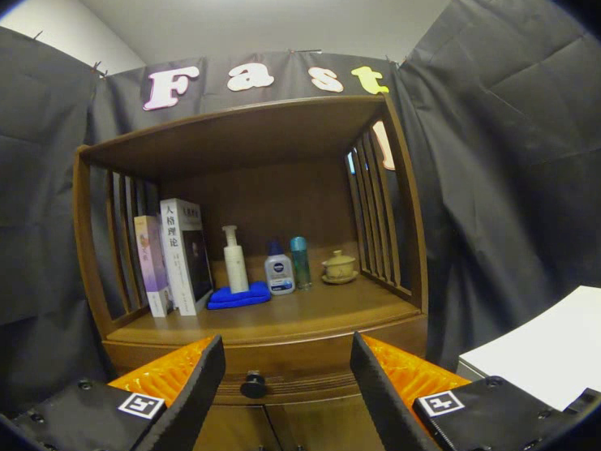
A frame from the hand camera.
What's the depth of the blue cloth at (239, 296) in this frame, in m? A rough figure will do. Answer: About 0.53 meters.
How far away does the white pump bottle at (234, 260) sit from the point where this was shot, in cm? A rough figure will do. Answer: About 58 centimeters.
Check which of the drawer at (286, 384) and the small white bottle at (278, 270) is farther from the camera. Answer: The small white bottle.
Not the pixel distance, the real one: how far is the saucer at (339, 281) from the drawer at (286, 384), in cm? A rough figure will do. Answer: About 32 centimeters.
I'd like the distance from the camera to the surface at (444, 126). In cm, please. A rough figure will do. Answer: About 115 centimeters.
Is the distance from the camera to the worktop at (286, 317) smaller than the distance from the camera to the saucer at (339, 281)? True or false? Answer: True.
